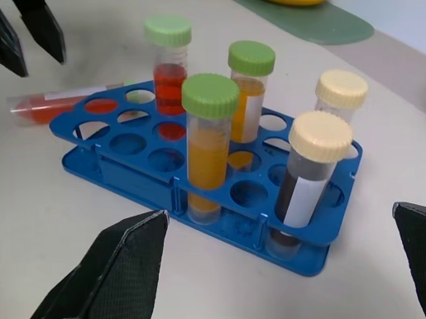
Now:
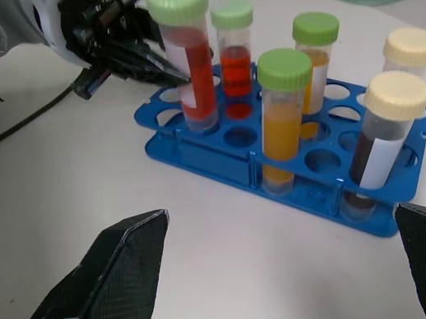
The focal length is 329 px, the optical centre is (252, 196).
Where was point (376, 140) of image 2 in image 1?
[299, 179]
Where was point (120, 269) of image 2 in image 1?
on the gripper
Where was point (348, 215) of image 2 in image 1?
[272, 251]
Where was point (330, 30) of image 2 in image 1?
[265, 63]
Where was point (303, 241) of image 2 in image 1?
[223, 277]
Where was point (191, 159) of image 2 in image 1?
[112, 178]
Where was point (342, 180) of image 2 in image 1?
[266, 215]
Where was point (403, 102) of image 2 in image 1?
[325, 144]
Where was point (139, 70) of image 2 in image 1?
moved
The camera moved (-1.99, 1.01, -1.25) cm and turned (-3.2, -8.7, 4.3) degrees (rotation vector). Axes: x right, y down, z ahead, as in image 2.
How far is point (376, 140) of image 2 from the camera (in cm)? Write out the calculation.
In image 1: (299, 179)
Lens distortion: small
With the camera's turn undone = (299, 179) rotated by (3.2, 8.7, -4.3) degrees = (350, 154)
Parallax in x = 350 - 376 = -26 px
Pixels from centre = 350 - 252 = 98 px
Depth = (focal length * move right - pixels from centre * move ahead) / parallax = (329 * (-1.99) - 98 * (-1.25)) / (-26) = (-654.71 - (-122.5)) / (-26) = -532.21 / (-26) = 20.5 cm
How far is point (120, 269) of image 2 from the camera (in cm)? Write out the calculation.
In image 1: it moves with the camera, so can't triangulate
Depth by eye ≈ 6.7 cm
